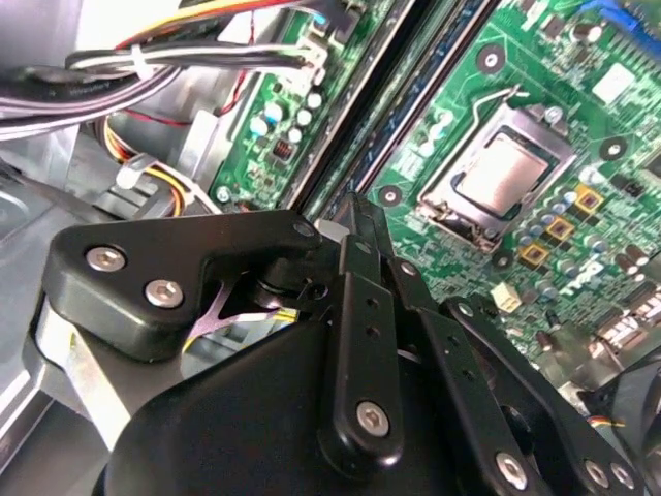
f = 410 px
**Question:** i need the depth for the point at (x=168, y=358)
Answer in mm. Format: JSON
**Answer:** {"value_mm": 76}

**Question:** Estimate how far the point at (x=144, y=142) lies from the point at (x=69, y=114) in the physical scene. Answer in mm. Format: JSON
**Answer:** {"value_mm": 83}

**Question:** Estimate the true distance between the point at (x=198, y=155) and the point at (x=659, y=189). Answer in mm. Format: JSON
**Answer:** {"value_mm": 229}

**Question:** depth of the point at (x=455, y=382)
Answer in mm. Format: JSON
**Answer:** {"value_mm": 82}

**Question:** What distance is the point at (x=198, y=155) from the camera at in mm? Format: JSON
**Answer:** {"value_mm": 206}

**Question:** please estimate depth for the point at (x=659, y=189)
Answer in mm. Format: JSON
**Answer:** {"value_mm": 199}

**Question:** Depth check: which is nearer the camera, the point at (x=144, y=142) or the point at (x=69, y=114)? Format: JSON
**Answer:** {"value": "point at (x=69, y=114)"}

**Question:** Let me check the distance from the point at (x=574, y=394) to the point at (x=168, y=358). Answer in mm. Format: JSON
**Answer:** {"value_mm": 241}

